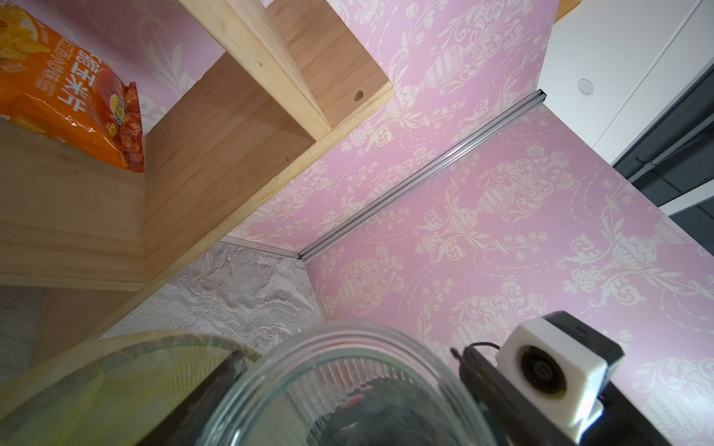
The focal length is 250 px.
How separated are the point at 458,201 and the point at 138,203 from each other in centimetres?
79.3

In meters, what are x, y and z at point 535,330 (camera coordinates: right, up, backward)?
(0.094, -0.054, -0.130)

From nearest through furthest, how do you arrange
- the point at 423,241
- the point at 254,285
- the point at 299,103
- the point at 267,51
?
the point at 267,51, the point at 299,103, the point at 254,285, the point at 423,241

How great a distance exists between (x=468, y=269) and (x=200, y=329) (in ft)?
2.288

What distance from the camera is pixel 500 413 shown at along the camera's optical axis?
72mm

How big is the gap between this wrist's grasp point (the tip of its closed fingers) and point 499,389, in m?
0.048

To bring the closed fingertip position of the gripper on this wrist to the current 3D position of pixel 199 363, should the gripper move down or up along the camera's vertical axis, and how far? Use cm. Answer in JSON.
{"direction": "down", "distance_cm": 5.2}

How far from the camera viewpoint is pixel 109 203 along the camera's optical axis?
0.782 ft

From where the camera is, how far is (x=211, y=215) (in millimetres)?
215

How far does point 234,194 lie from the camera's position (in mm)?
209

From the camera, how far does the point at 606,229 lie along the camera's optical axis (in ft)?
2.113

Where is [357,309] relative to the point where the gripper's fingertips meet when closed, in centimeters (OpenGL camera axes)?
(1.1, -24.2, -77.3)

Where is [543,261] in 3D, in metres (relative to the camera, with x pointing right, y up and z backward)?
(0.517, -0.108, -0.683)

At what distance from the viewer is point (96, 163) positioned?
0.812 feet

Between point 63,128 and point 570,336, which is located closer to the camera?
point 570,336

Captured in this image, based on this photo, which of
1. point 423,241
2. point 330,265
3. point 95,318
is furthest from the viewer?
point 330,265

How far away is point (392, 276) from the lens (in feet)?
2.775

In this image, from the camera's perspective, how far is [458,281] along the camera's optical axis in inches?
29.87

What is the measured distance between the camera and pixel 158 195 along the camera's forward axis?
26.3 cm

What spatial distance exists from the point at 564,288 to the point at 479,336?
24.6 centimetres

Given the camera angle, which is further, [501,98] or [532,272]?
[501,98]

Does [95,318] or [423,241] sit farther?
[423,241]

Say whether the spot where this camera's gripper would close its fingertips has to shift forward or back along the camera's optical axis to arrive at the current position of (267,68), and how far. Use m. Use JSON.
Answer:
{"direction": "forward", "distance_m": 0.035}

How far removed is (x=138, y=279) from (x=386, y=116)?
542mm

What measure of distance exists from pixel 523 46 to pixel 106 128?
2.660ft

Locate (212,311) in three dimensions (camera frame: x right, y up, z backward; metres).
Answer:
(-0.294, -0.179, -0.517)

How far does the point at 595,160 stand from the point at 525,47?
354mm
